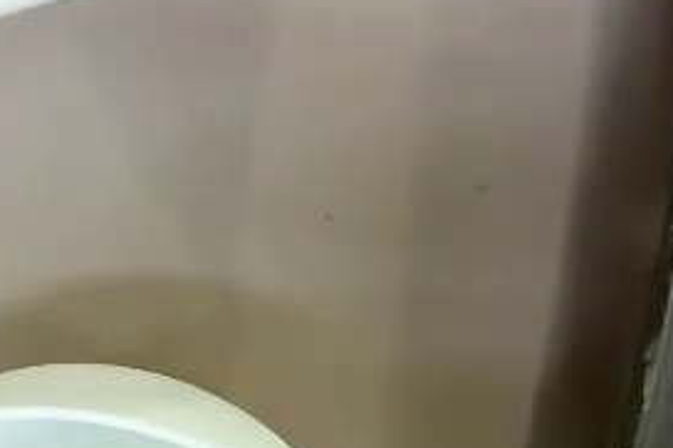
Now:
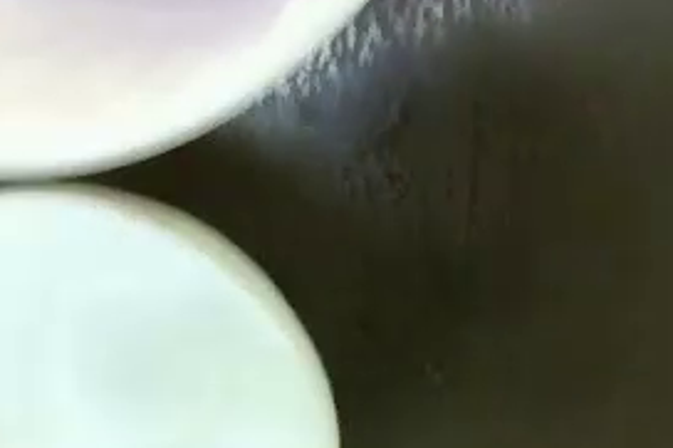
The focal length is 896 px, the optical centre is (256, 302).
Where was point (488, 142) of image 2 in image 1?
out of view
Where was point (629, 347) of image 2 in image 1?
out of view
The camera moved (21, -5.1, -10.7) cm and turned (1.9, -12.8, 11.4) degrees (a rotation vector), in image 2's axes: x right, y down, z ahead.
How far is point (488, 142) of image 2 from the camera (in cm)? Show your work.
Match in image 1: out of view, so can't triangulate
Depth by eye ~ 19.6 cm
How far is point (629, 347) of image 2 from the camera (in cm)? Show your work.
Match in image 1: out of view, so can't triangulate
Depth by eye ~ 20.9 cm
